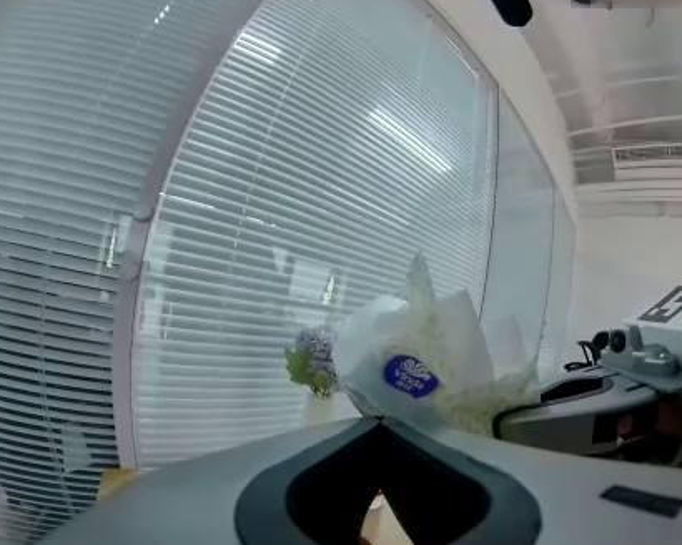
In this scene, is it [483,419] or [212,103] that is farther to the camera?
[212,103]

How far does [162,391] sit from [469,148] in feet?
3.996

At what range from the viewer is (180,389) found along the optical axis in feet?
1.354

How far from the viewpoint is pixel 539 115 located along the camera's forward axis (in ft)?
4.745

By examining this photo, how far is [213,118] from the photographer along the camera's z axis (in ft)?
1.464

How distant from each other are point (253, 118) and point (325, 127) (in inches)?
6.71

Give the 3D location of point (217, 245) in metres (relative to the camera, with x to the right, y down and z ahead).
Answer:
(-0.233, -0.054, 0.461)

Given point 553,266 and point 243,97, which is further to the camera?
point 553,266

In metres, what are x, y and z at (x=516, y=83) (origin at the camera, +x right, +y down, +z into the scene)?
(1.080, -1.278, 1.204)

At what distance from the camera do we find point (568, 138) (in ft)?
6.781

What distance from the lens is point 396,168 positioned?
69.1cm

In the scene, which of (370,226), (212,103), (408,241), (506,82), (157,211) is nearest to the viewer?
(157,211)

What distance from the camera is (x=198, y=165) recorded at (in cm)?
43.9

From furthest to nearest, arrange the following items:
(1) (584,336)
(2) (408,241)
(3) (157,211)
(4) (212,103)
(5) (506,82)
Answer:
(1) (584,336) → (5) (506,82) → (2) (408,241) → (4) (212,103) → (3) (157,211)

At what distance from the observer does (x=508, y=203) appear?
1.067 meters

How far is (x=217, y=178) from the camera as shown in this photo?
45.9 cm

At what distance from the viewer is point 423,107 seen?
751 mm

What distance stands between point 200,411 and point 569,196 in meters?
3.204

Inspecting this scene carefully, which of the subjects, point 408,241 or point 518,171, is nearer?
point 408,241

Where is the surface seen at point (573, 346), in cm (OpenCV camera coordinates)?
(238.7, 73.4, 187.3)

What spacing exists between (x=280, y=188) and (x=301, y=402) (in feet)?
1.566

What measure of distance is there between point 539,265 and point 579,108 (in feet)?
7.103

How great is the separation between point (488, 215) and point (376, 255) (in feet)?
2.116
